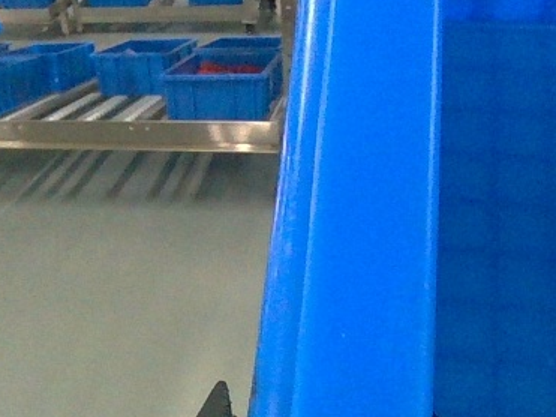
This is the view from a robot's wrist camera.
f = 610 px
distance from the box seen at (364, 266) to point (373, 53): 30 millimeters
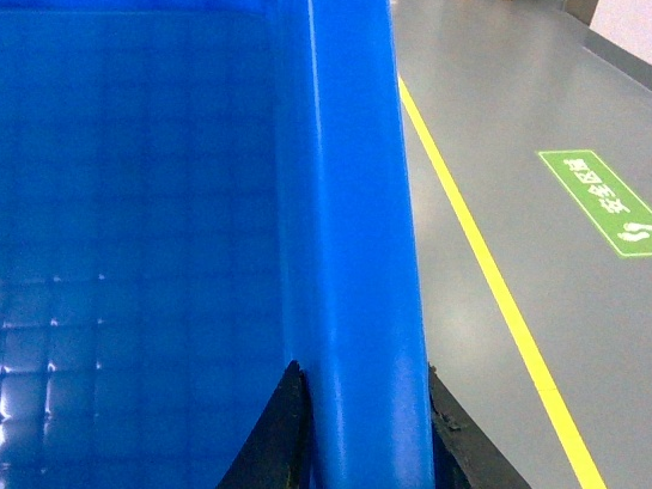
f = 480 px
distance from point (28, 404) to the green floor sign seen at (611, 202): 2194 millimeters
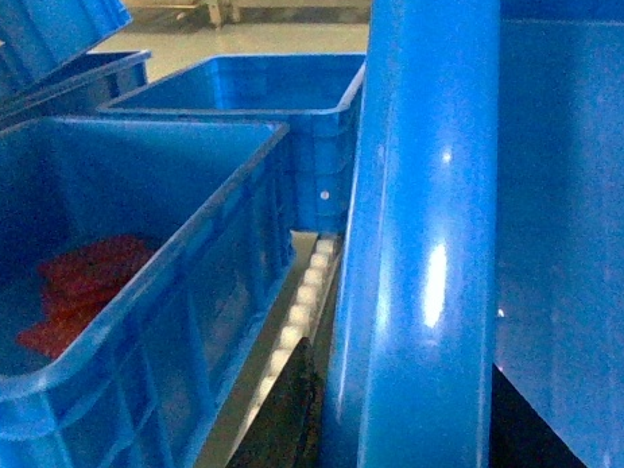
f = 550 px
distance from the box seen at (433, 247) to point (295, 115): 565 millimeters
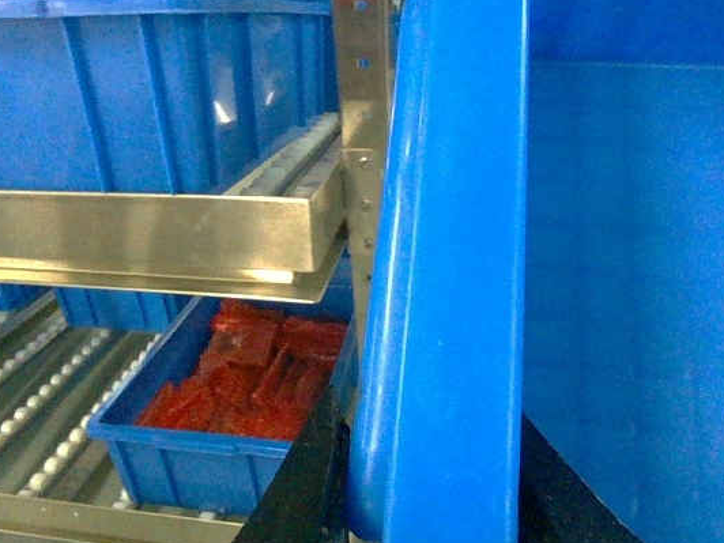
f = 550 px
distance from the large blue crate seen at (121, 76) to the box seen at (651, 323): 434 millimeters
